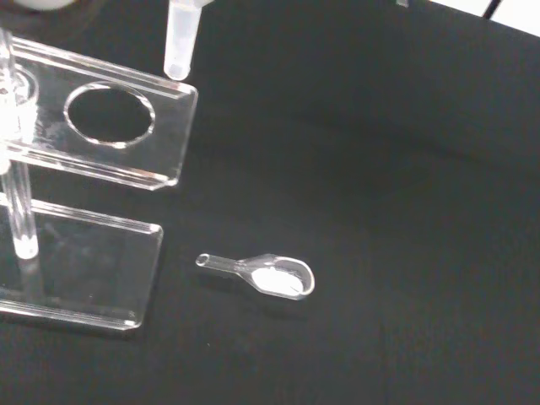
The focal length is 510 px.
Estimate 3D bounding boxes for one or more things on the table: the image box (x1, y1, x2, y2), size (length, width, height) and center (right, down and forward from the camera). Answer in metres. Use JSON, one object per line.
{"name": "clear glass scoop", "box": [196, 254, 315, 300], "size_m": [0.103, 0.031, 0.016], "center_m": [-0.012, 0.063, 0.454]}

